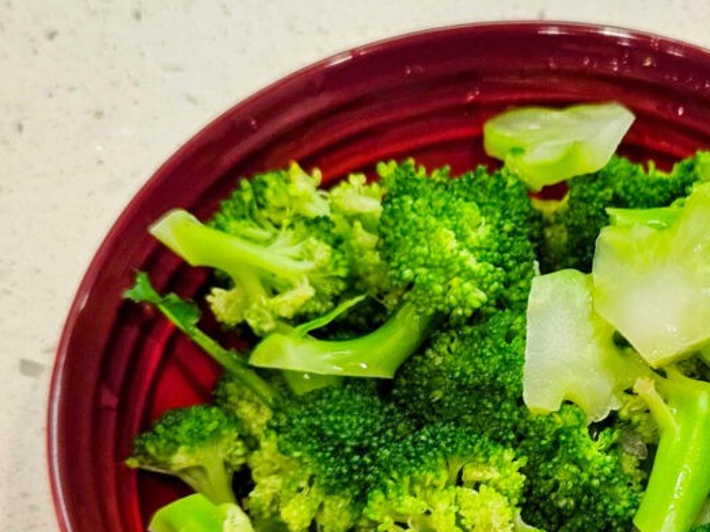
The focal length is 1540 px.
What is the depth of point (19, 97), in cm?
43.8
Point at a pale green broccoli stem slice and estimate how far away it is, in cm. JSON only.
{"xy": [669, 277], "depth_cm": 34.2}
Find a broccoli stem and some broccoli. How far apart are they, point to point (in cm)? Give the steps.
Broccoli stem: pixel (346, 350), depth ≈ 35.3 cm
Broccoli: pixel (425, 268), depth ≈ 33.9 cm
Difference in the image plane ≈ 2.6 cm
Depth difference = 35.3 - 33.9 = 1.4 cm
Straight-line distance = √(difference in the image plane² + depth difference²) = √(2.6² + 1.4²) = 3.0 cm
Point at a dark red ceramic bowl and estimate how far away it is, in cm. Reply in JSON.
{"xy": [445, 126], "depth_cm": 37.8}
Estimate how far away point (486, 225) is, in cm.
34.9
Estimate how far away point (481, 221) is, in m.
0.350
